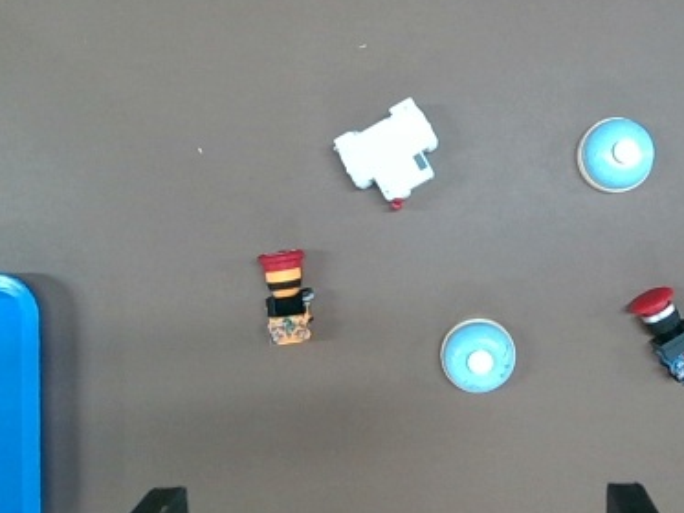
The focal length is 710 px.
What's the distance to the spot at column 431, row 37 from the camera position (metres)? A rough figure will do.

0.60

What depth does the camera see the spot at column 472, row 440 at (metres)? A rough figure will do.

0.61

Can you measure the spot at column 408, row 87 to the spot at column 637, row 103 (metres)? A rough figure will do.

0.20

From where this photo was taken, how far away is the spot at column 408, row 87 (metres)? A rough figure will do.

0.61

